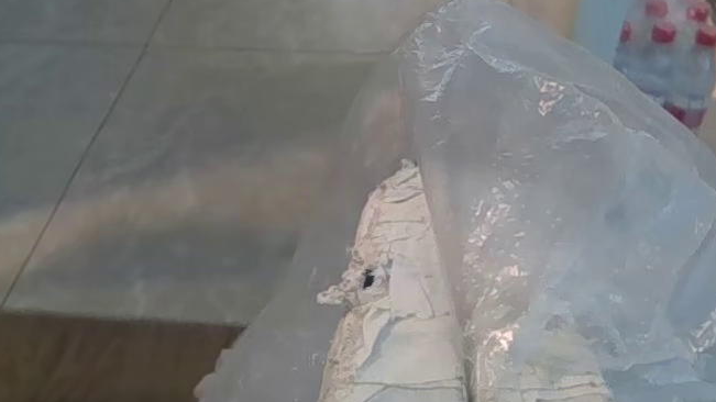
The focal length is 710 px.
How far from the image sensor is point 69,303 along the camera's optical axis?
943mm

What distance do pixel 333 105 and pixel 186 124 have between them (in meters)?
0.25

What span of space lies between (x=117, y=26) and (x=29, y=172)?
1.392 ft

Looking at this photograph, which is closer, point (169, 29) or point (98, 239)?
point (98, 239)

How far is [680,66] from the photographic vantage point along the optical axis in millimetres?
996

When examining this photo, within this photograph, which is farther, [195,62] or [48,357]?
[195,62]

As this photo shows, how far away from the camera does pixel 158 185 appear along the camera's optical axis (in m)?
1.10

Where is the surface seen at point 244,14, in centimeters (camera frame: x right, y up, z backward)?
(-22.6, 36.8, -144.1)

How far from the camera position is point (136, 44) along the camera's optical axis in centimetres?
137.9

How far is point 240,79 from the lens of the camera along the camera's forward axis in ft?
4.23

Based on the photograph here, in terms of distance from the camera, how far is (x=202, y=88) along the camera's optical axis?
1.27 m

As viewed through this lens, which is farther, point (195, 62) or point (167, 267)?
point (195, 62)

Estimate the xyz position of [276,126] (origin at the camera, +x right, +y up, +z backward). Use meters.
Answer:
(-0.135, 0.121, -1.189)

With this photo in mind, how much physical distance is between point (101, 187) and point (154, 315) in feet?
0.90

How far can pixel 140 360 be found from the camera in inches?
34.56

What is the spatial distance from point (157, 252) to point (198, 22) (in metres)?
0.60

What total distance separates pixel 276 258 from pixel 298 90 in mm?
385

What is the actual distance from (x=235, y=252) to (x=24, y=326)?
0.28 metres

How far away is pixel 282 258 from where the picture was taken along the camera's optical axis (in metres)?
0.99

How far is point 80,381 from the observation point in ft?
2.82

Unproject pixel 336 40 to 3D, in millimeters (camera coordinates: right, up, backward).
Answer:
(-43, 303, -1368)
